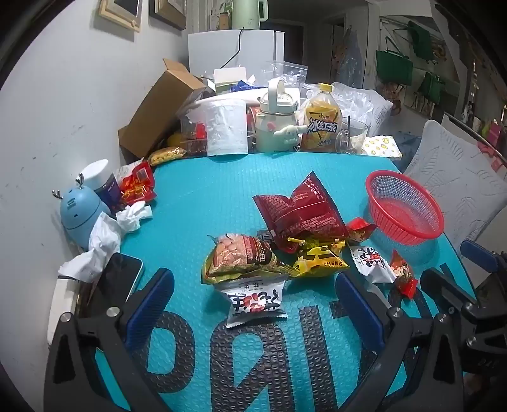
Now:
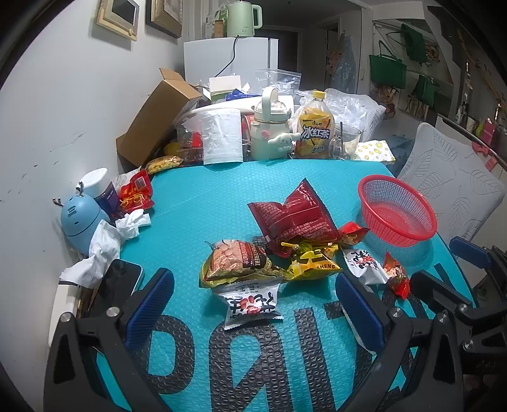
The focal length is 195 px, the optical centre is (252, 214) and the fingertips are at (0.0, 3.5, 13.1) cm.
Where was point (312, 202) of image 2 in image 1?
[320, 197]
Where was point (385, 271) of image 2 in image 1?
[392, 269]
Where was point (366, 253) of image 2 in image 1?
[373, 251]
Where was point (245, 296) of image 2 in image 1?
[249, 294]
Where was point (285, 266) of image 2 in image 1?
[291, 262]
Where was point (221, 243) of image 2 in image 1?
[225, 238]
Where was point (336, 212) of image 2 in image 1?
[344, 207]
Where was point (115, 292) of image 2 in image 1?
[115, 287]
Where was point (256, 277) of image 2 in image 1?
[260, 273]
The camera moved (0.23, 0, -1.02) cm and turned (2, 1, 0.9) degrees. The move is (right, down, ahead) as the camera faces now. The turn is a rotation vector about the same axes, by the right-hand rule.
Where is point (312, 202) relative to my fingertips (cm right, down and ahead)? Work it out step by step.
In image 1: (320, 197)
Lens distortion: small
With the camera's turn undone = (320, 197) rotated by (-2, -1, -0.9) degrees = (316, 203)
Disparity in x = 316 - 312 = 4 px, too small to triangulate
Depth ~ 25.7 cm
Right of the camera ~ 8.2 cm
Down from the camera ~ -1.6 cm
Offset = (right, down, depth) - fingertips = (8.2, -1.6, 25.7) - (0.0, 3.5, 13.1) = (8.2, -5.1, 12.6) cm
If I closed now, would that point be between the fingertips? no
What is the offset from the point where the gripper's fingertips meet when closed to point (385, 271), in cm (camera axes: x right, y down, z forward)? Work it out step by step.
In image 1: (392, 269)
Lens distortion: too large to triangulate
Depth ~ 22.2 cm
Right of the camera ~ 18.9 cm
Down from the camera ~ 8.0 cm
Offset = (right, down, depth) - fingertips = (18.9, 8.0, 22.2) - (0.0, 3.5, 13.1) = (18.9, 4.5, 9.1) cm
If I closed now, would that point be between the fingertips? no
